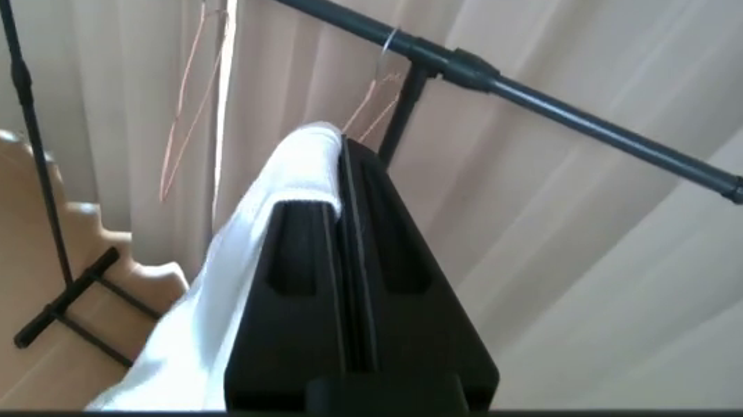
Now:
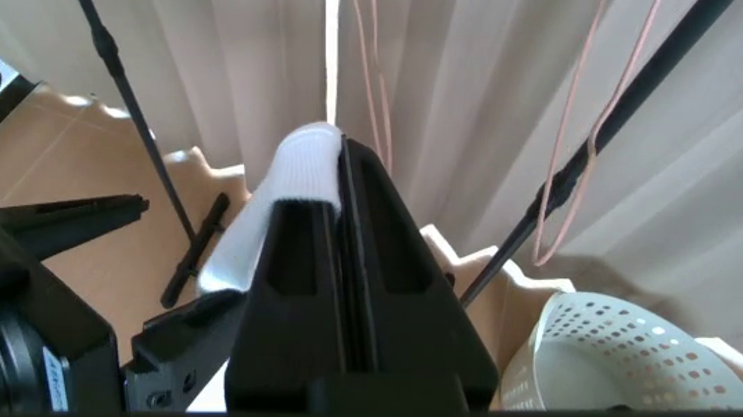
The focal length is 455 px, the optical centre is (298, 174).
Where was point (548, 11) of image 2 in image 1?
[374, 133]
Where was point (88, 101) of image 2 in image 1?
[14, 138]
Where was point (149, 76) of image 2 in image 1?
[70, 123]
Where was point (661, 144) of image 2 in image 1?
[460, 260]
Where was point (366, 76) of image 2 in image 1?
[245, 159]
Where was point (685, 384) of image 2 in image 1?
out of view
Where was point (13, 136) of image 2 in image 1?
out of view
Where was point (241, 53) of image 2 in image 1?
[149, 118]
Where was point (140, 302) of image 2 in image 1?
out of view
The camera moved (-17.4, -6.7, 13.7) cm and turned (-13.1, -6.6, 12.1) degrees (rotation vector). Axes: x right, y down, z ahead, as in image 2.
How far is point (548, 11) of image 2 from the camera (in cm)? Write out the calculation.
Match in image 1: (374, 133)
Lens distortion: small
Corrected for the turn = (374, 133) rotated by (13.1, 6.6, -12.1) degrees = (412, 0)
Shift in x = 412 - 548 = -136 px
Pixels from centre = 412 - 298 = 114 px
Depth = (focal length * move right - pixels from centre * move ahead) / shift = (455 * (-17.4) - 114 * 13.7) / (-136) = (-7917 - 1561.8) / (-136) = -9478.8 / (-136) = 69.7 cm
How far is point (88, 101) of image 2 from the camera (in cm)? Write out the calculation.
Match in image 1: (14, 138)
Lens distortion: small
Corrected for the turn = (14, 138) rotated by (13.1, 6.6, -12.1) degrees = (63, 90)
Shift in x = 63 - 88 = -25 px
Pixels from centre = 63 - 298 = -235 px
Depth = (focal length * move right - pixels from centre * move ahead) / shift = (455 * (-17.4) - (-235) * 13.7) / (-25) = (-7917 - (-3219.5)) / (-25) = -4697.5 / (-25) = 187.9 cm
